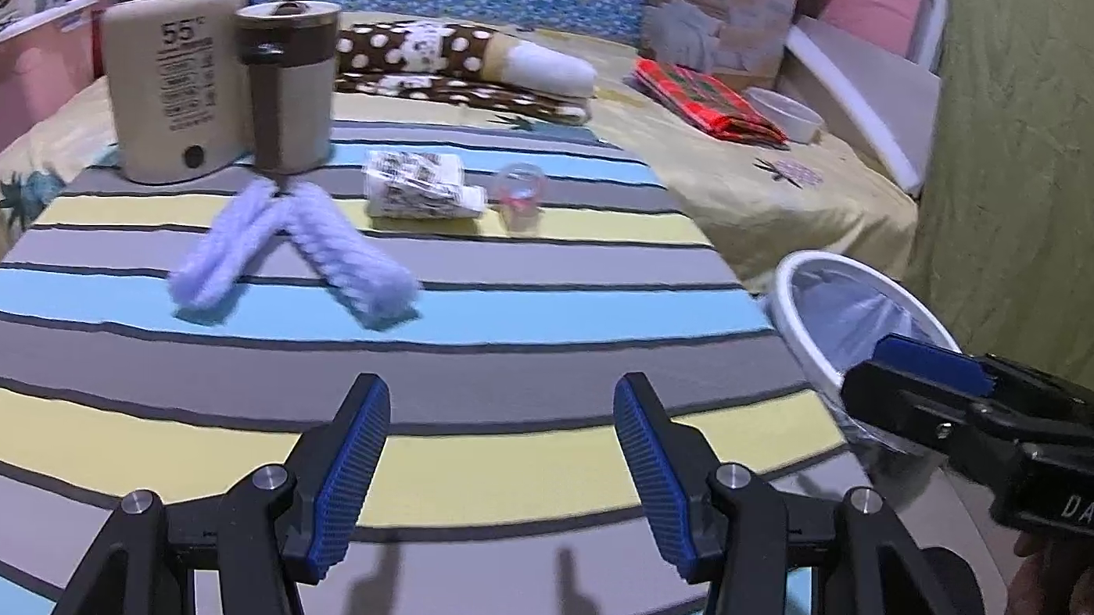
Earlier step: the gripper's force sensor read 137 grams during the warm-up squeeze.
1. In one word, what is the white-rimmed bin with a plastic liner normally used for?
Trash
2. How much distance lies between the crumpled white printed wrapper at (421, 194) and the object at (179, 85), point to point? Tell me briefly.
Looks like 21.9 centimetres.
3. What would you say the width of the crumpled white printed wrapper at (421, 194) is? Tell me briefly.
Something like 6.9 centimetres.
4. the object at (179, 85) or the striped cloth-covered tabletop at (459, 384) nearer to camera
Tell me briefly.
the striped cloth-covered tabletop
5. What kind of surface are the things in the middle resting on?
They are on a flat surface covered with a striped cloth in grey, yellow and blue.
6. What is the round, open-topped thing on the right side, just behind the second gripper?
A lined trash bin
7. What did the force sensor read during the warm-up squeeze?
137 grams
